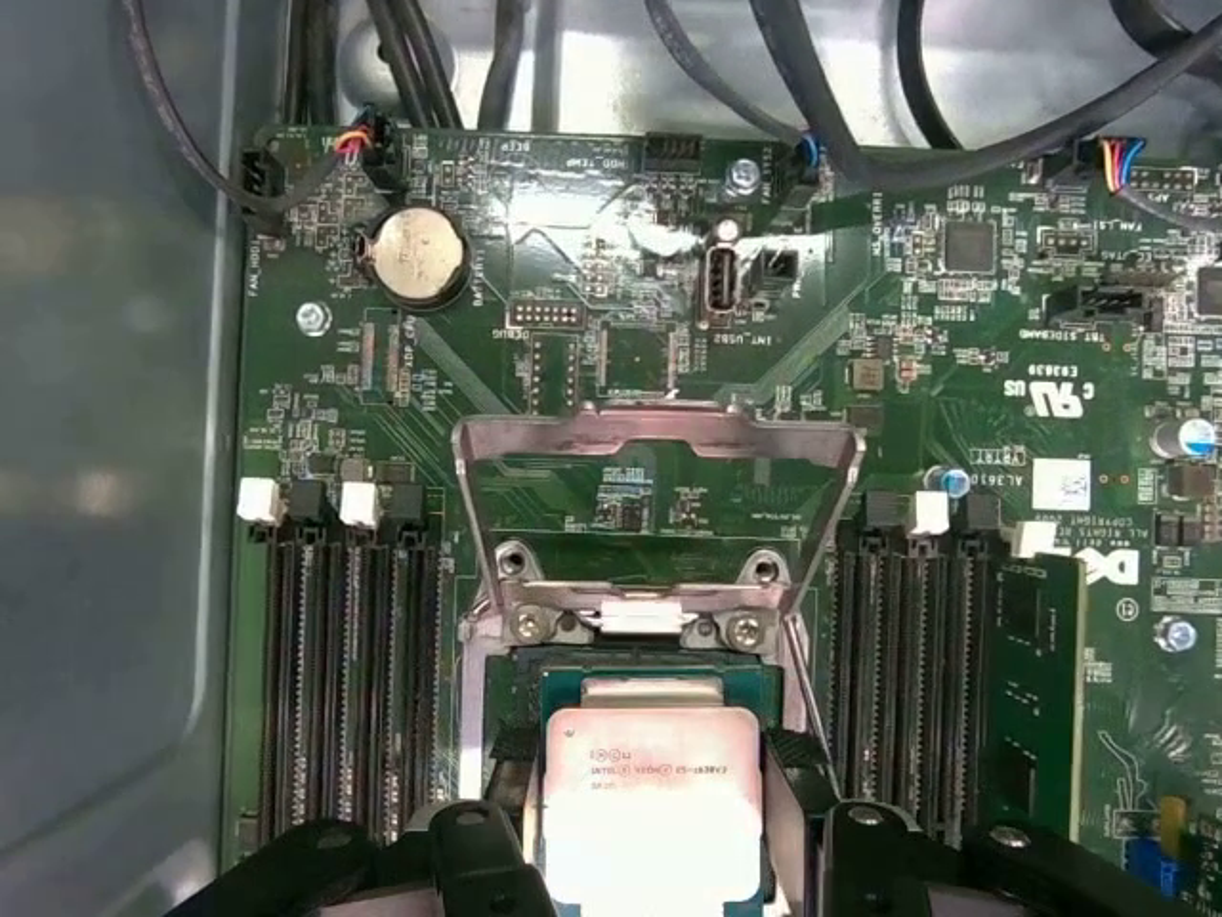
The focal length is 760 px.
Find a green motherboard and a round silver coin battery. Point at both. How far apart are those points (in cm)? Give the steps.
Green motherboard: at (631, 383), depth ≈ 17.0 cm
Round silver coin battery: at (421, 256), depth ≈ 16.4 cm
Gap in the image plane ≈ 5.3 cm
Depth gap = 17.0 − 16.4 = 0.6 cm
Straight-line distance = √(gap in the image plane² + depth gap²) = √(5.3² + 0.6²) = 5.3 cm
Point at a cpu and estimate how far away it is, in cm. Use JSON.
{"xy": [650, 786], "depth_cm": 14.9}
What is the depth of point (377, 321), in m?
0.170
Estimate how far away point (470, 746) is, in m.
0.167
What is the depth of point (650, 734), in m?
0.151
